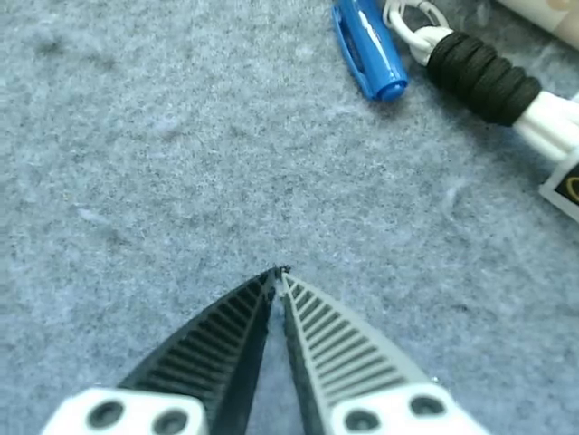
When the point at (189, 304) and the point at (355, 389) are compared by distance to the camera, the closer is the point at (355, 389).
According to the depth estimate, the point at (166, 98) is 155 millimeters from the camera.
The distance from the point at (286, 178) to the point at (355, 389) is 79 millimeters.
